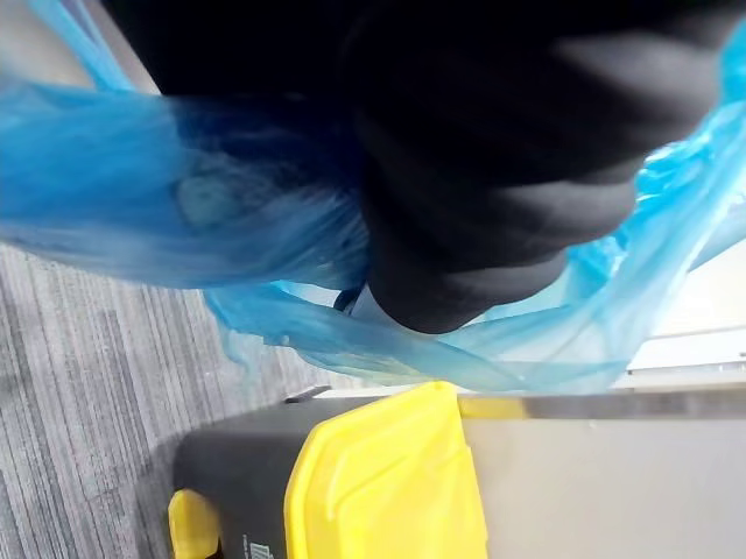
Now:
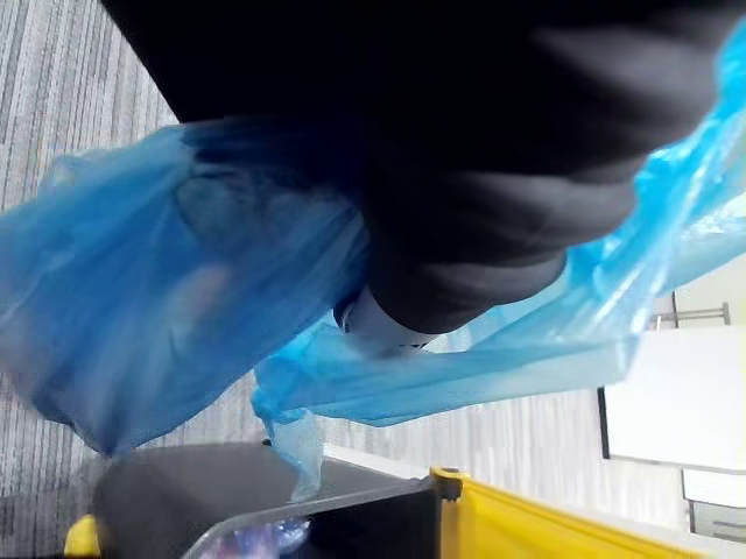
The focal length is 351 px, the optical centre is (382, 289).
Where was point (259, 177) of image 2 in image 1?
moved
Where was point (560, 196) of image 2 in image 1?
on the gripper
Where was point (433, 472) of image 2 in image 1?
[431, 382]
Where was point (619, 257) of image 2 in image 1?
hidden
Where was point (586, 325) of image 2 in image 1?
hidden
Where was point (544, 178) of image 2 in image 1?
on the gripper
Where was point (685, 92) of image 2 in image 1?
on the gripper
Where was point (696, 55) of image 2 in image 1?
on the gripper
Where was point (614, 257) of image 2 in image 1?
hidden
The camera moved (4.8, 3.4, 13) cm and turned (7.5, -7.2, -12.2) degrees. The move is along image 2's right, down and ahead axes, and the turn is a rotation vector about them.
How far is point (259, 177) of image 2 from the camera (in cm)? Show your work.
In image 1: it moved, so can't triangulate
Estimated depth ≈ 10.0 cm
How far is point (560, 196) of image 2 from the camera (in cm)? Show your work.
In image 1: it moves with the camera, so can't triangulate
Estimated depth ≈ 5.6 cm
